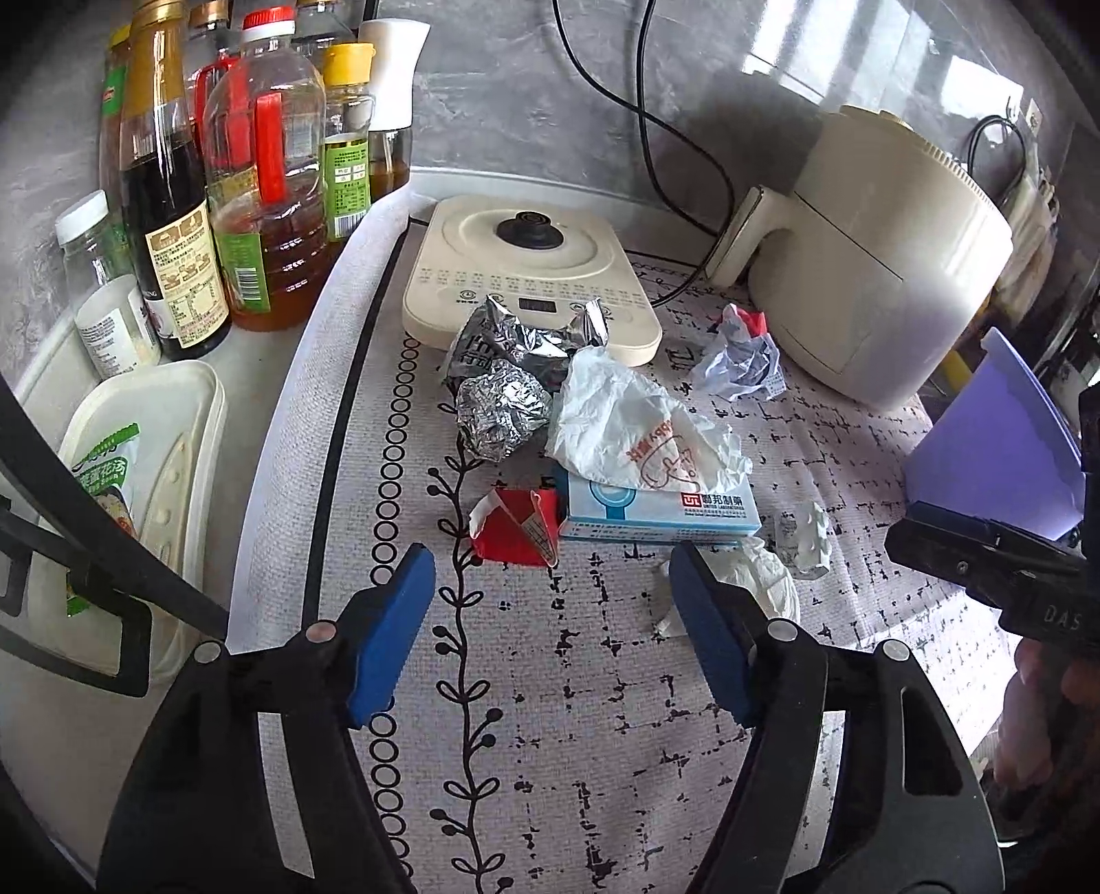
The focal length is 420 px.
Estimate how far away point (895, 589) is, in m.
0.212
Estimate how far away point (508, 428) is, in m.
0.191
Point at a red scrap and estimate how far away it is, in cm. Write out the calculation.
Pixel: (512, 529)
Edge pixels: (469, 527), (559, 527)
Span in the image = 559 - 469 = 90 px
Real span ≈ 3.9 cm
Depth = focal length * real span / span in the image = 420 * 3.9 / 90 = 18.2 cm
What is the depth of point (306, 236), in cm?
21.1
